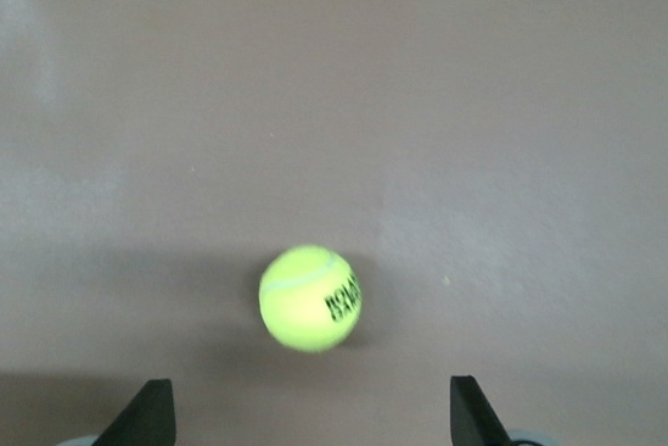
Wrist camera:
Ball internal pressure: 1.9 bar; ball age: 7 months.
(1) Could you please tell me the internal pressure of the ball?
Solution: 1.9 bar
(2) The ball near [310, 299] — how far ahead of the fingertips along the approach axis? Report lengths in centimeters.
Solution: 12.5 centimeters.
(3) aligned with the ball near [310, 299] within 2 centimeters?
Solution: Yep.
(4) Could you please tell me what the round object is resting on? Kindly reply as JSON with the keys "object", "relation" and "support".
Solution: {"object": "tennis ball", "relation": "on", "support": "plain grey surface"}
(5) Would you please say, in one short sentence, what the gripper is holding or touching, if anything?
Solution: The gripper isn't holding or touching anything.
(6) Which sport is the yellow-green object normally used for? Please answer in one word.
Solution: Tennis
